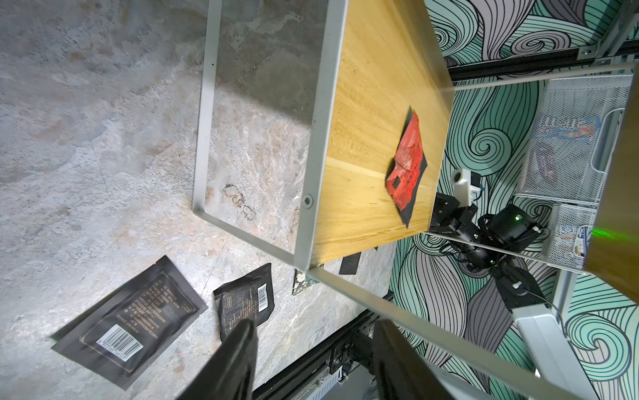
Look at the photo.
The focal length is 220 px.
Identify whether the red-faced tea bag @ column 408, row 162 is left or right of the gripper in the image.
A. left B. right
B
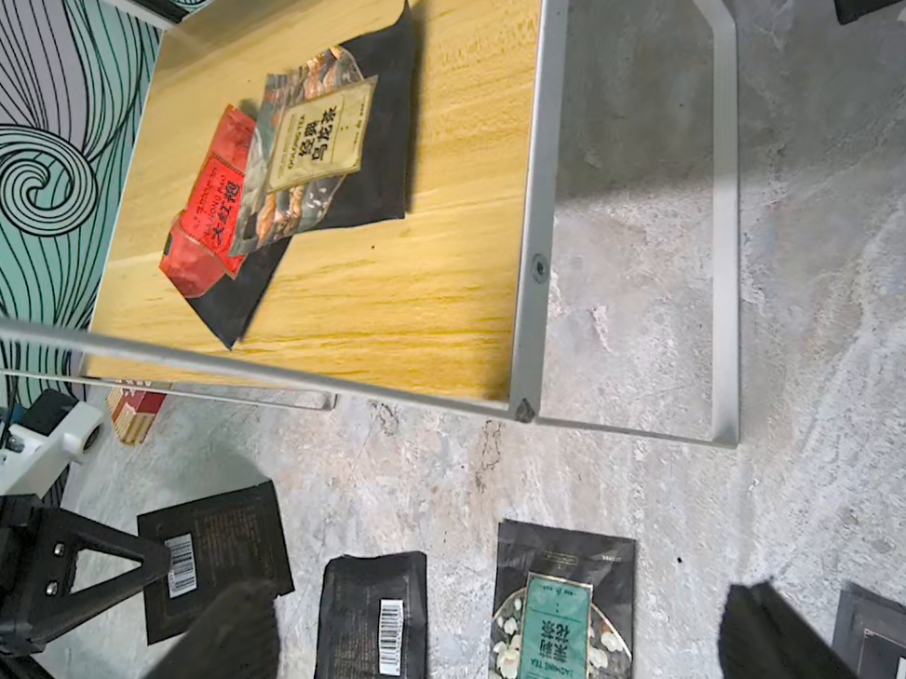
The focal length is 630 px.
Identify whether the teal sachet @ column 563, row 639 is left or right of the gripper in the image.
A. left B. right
B
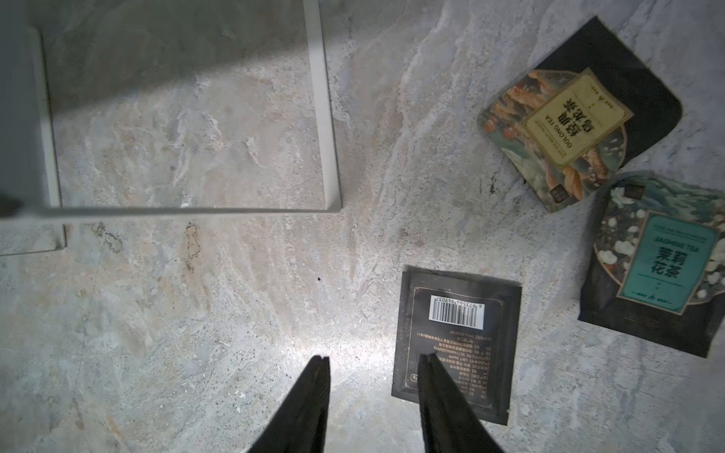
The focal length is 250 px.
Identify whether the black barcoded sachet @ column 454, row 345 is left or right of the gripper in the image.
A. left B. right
B
